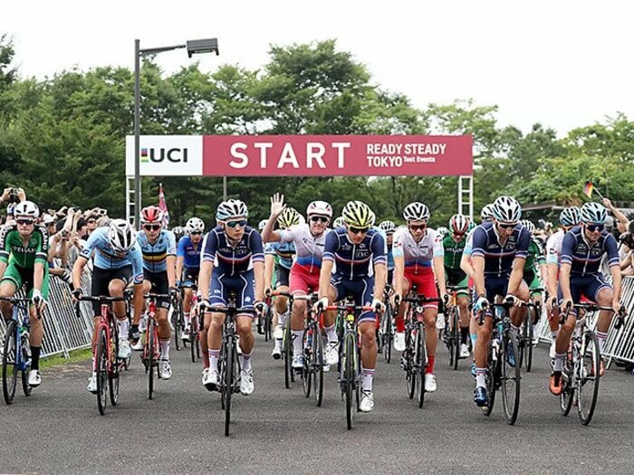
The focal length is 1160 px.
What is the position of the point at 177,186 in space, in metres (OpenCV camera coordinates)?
(-7.80, -2.83, 64.62)

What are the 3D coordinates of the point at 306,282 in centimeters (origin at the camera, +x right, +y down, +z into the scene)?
(-13, 56, 1437)

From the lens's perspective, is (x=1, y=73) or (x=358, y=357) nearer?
(x=358, y=357)

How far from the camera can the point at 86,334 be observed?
2012cm

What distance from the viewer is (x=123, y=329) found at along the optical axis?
42.7ft

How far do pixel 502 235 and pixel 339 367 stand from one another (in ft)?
7.07

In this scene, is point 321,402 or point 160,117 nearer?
point 321,402

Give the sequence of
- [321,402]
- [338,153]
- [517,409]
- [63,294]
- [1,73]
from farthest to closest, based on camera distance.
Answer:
[1,73]
[338,153]
[63,294]
[321,402]
[517,409]

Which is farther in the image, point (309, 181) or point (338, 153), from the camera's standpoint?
point (309, 181)

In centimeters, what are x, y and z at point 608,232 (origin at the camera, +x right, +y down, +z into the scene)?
(298, -6, 1185)

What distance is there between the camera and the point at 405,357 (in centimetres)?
1310

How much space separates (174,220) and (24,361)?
174ft

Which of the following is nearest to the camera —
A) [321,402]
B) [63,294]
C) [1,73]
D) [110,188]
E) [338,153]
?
[321,402]

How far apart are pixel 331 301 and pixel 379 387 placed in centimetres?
234

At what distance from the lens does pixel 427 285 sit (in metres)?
14.3

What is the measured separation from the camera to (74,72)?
2904 inches

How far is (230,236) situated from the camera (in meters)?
11.4

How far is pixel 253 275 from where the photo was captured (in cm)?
1150

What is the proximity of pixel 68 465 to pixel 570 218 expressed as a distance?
24.2 ft

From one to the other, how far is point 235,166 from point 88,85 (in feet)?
121

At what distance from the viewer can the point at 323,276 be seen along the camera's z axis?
428 inches

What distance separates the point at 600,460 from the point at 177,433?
3.61m

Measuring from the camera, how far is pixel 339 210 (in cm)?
6375
